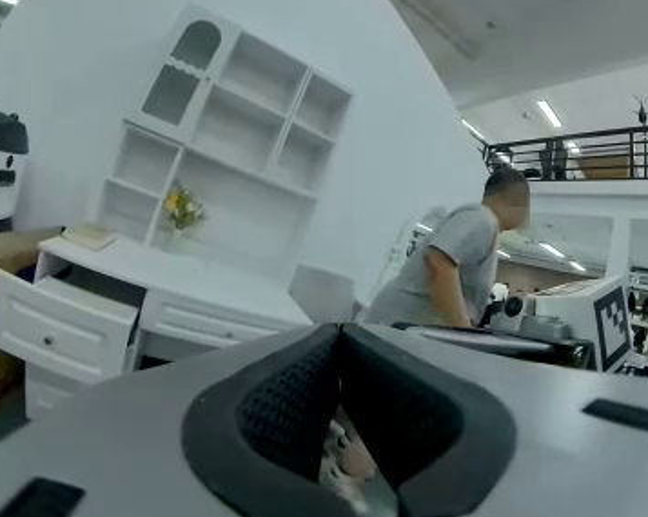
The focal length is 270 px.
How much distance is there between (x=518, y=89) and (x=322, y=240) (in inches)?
201.69

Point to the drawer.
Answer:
[58, 325]

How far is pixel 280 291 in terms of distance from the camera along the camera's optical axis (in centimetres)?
147.1

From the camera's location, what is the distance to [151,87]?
0.97 meters

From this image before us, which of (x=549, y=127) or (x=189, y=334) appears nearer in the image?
(x=189, y=334)

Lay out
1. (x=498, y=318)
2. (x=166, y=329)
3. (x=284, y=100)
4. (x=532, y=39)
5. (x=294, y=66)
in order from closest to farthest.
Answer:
(x=498, y=318) < (x=166, y=329) < (x=294, y=66) < (x=284, y=100) < (x=532, y=39)

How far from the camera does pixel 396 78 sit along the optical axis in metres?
1.70

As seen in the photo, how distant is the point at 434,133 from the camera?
1.96m

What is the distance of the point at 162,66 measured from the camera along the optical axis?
0.95 m

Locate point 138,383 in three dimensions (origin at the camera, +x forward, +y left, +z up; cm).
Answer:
(6.8, 5.0, -3.7)

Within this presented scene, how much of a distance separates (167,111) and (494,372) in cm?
140.4

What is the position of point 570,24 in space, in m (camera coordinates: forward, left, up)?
(2.433, -4.160, 3.608)

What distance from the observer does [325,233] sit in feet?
5.73

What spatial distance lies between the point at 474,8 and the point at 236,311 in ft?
18.48

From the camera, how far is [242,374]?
0.254 ft

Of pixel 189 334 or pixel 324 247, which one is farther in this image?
pixel 324 247

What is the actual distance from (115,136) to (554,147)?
5734 millimetres

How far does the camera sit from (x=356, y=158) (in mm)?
1712
